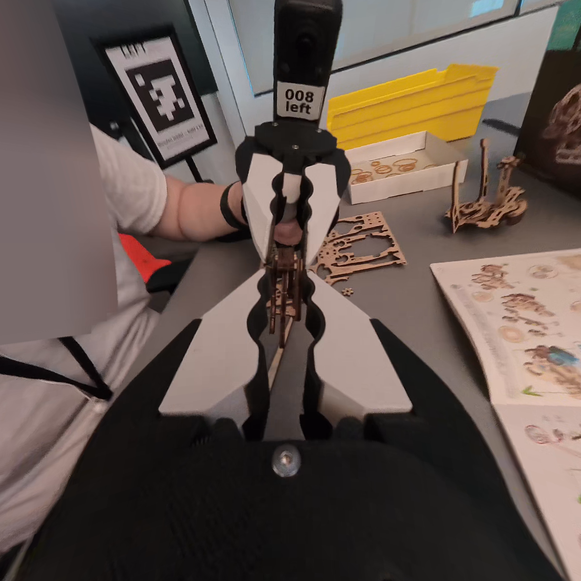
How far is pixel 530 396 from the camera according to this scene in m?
0.158

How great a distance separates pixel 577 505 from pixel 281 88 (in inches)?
12.71

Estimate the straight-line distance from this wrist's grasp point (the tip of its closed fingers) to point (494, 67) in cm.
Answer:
56.7

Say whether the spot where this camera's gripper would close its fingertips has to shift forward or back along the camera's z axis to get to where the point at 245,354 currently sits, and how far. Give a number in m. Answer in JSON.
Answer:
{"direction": "back", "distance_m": 0.074}

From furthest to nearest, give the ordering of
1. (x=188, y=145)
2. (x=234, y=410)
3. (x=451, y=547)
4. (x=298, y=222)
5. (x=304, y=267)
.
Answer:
1. (x=188, y=145)
2. (x=298, y=222)
3. (x=304, y=267)
4. (x=234, y=410)
5. (x=451, y=547)

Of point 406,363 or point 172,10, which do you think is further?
point 172,10

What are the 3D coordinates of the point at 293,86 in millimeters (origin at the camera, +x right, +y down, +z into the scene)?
(3, -165, 198)

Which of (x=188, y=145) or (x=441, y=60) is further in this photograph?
(x=441, y=60)

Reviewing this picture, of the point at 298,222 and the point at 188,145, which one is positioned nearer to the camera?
the point at 298,222

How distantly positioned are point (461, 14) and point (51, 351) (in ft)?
10.851

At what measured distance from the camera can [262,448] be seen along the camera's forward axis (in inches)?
2.05

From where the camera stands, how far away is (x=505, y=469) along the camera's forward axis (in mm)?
141

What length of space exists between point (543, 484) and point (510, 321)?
104 mm

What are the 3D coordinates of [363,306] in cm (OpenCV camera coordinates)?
(7.5, 1.6, 25.1)

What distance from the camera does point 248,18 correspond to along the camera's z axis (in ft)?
6.864

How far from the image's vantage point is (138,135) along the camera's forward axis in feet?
4.776

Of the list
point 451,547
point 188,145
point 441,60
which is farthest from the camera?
point 441,60

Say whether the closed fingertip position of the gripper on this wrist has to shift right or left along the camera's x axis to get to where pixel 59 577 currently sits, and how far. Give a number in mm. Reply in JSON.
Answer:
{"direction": "left", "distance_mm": 34}

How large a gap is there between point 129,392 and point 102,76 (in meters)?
1.810

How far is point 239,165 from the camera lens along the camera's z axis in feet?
0.605

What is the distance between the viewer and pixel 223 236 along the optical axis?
0.414m

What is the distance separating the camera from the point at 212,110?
91.62 inches

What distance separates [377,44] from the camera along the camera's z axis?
212.2cm

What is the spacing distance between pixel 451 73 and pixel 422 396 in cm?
77.4

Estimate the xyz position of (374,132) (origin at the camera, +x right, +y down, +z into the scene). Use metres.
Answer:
(0.168, -0.317, 0.489)

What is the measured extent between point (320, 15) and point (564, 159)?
0.338 meters

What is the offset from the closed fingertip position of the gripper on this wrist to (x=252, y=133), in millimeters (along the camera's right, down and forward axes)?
(-397, -1638, 2406)
